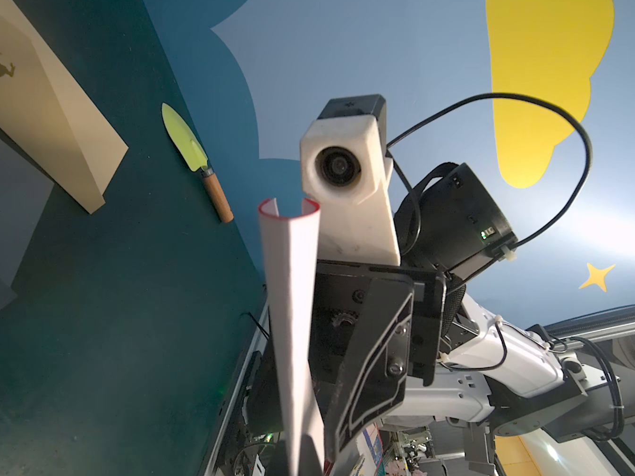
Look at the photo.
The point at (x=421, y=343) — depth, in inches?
7.1
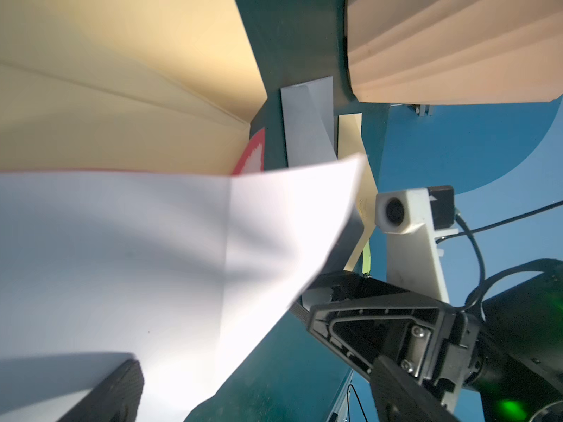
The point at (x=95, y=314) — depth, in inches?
2.7
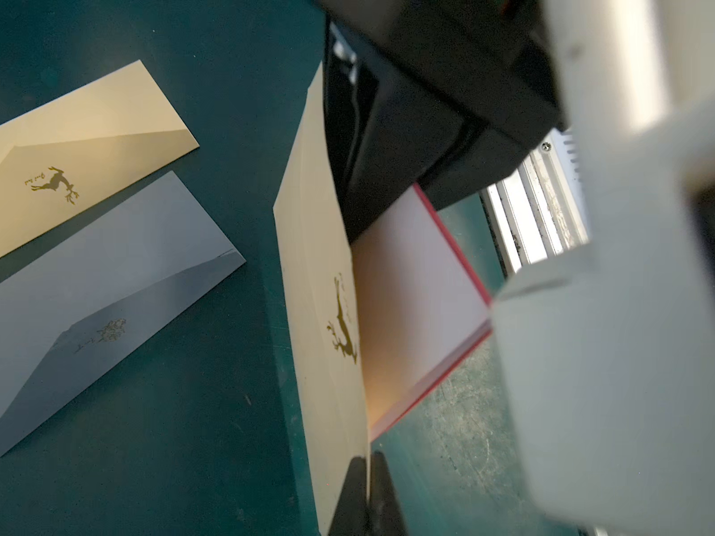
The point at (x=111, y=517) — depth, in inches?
8.2
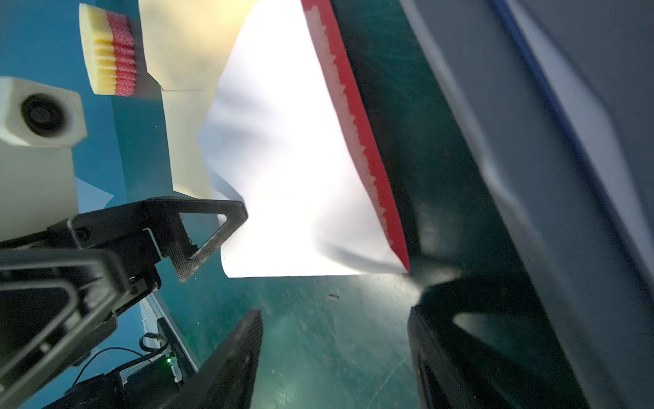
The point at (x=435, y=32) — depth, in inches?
3.0
